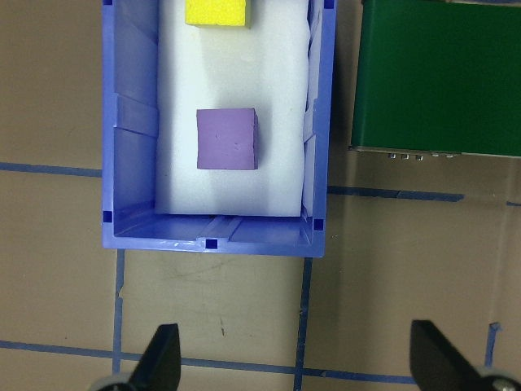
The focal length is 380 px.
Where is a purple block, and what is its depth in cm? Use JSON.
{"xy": [226, 138], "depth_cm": 37.1}
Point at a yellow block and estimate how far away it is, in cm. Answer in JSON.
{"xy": [216, 12], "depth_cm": 35.9}
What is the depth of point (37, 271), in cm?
49.1
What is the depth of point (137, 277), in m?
0.485
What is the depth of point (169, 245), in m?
0.333
